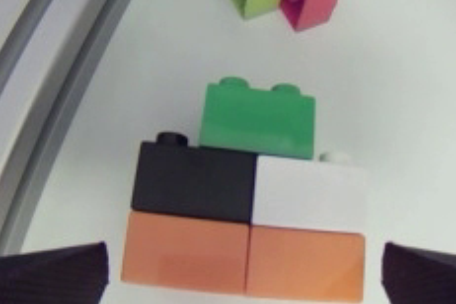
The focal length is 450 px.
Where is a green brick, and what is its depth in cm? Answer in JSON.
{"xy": [257, 121], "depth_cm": 12.5}
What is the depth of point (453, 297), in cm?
7.6
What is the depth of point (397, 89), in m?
0.206
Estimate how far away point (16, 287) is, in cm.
6.8
